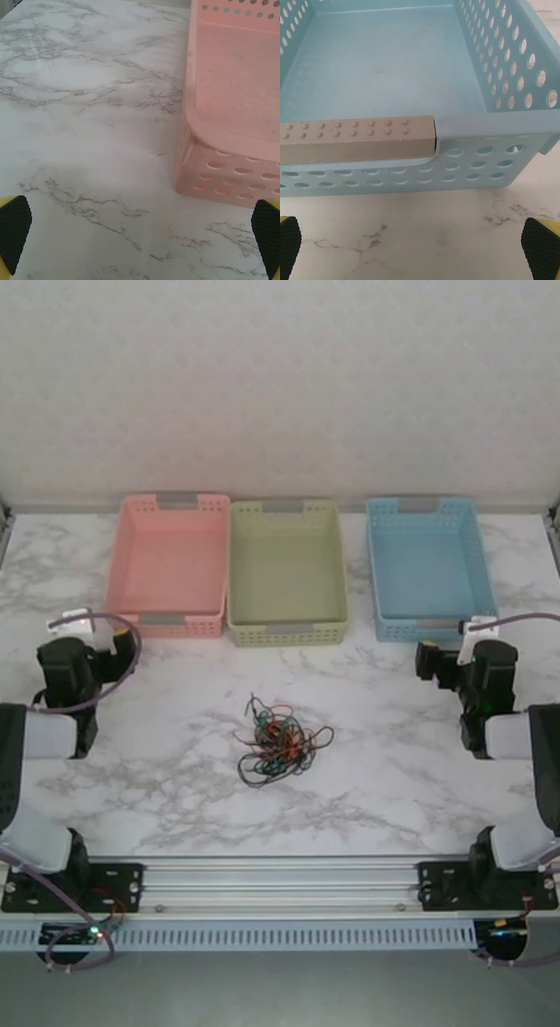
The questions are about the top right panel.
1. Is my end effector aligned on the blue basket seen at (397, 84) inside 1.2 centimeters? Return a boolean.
false
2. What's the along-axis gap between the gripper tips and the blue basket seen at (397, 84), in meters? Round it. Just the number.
0.15
